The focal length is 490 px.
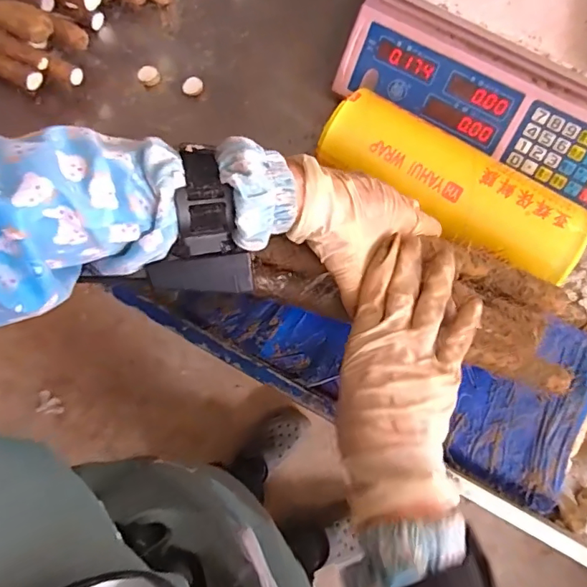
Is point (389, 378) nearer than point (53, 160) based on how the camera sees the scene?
No

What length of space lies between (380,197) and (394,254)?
0.151ft

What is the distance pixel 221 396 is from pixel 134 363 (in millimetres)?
248

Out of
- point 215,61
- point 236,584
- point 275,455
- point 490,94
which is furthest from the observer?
point 275,455

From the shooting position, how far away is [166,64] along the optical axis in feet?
2.001

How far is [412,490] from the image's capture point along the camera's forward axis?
0.301 m

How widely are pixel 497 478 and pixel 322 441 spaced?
928 mm

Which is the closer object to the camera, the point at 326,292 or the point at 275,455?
the point at 326,292

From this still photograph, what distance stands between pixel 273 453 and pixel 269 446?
1.9cm

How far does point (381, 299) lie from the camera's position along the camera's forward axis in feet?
1.164

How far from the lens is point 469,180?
43.8 cm

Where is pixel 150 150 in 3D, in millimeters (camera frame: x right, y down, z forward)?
(-85, -88, 309)

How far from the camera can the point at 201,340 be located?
44.6 cm

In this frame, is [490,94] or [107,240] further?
[490,94]

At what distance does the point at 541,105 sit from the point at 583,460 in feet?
1.183

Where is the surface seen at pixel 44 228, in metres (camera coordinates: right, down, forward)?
(-0.133, -0.037, 0.288)

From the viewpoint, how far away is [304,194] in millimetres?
335

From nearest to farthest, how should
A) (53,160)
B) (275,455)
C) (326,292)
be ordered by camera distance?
(53,160) → (326,292) → (275,455)

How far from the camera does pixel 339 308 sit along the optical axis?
1.352 ft

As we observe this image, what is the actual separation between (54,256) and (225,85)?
0.366 metres

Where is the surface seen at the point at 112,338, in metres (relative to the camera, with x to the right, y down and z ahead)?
(-0.457, 0.110, 1.372)

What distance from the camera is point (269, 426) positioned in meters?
1.253

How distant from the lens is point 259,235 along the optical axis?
328mm
